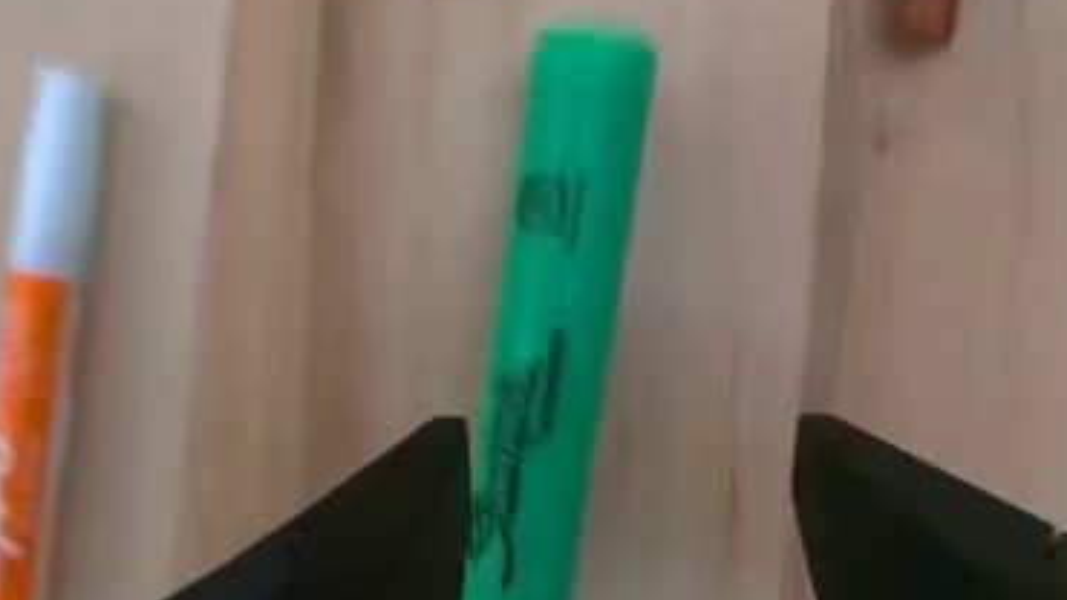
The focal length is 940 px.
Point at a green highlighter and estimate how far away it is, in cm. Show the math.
Position in the image: (595, 62)
Edge pixels: (482, 413), (596, 431)
Apparent span = sqrt((596 - 482)**2 + (431 - 413)**2) = 115 px
True span ~ 1.6 cm
Depth = focal length * true span / apparent span = 940 * 1.6 / 115 = 13.1 cm
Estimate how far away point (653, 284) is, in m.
0.144
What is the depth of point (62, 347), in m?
0.131
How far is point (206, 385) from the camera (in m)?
0.137
